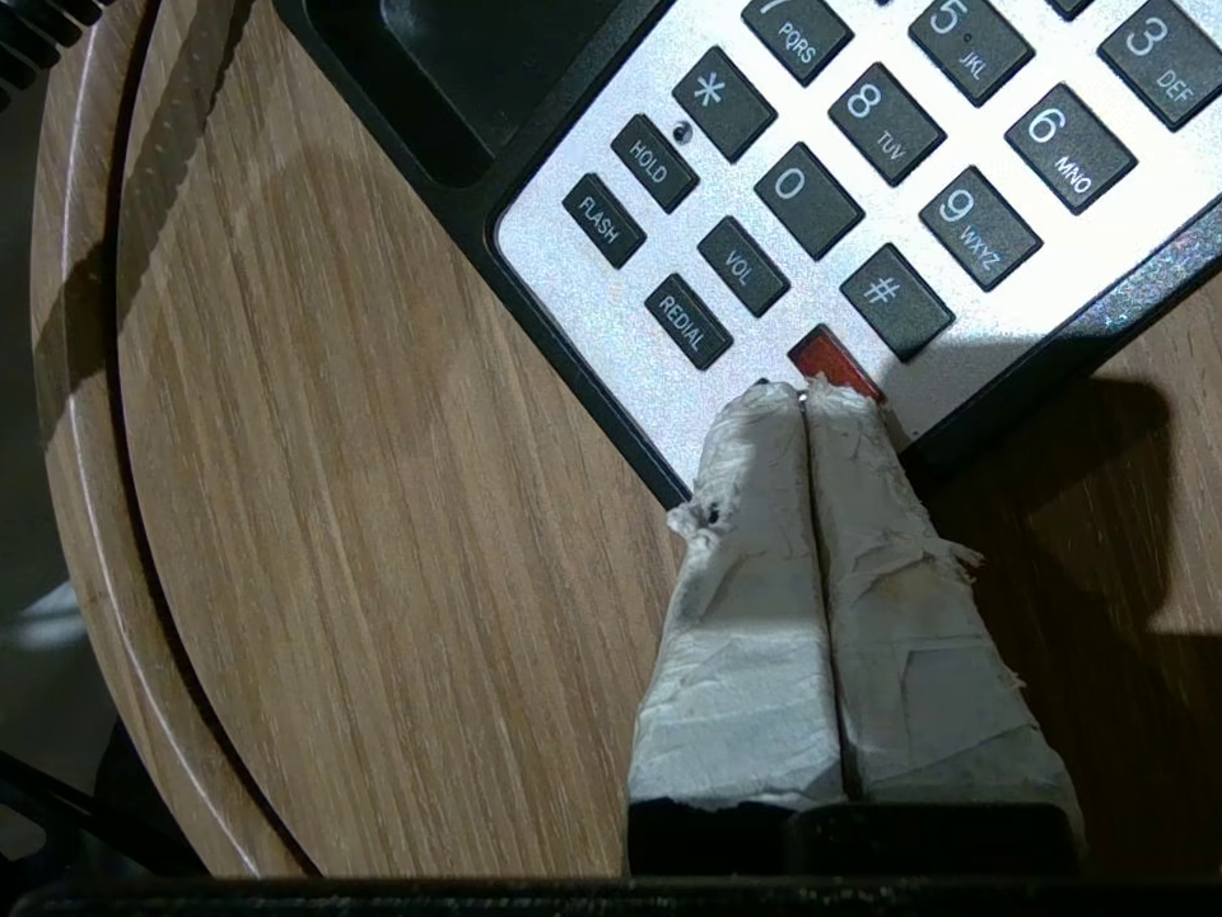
### Find the real distance, not the image one, between the red key at (835, 363) and the grey keys at (892, 127).
[1] 19 millimeters [2] 35 millimeters [3] 63 millimeters [4] 11 millimeters
[2] 35 millimeters

### The grey keys at (892, 127) width?
10 millimeters

### Where along the depth axis is the red key at (835, 363), counting from the camera?
[1] 126 millimeters [2] 72 millimeters
[1] 126 millimeters

### Give an estimate of the overall length of the grey keys at (892, 127).
15 millimeters

### Checking: how far is the grey keys at (892, 127) from my camera right now?
[1] 633 millimeters [2] 206 millimeters [3] 118 millimeters [4] 361 millimeters
[3] 118 millimeters

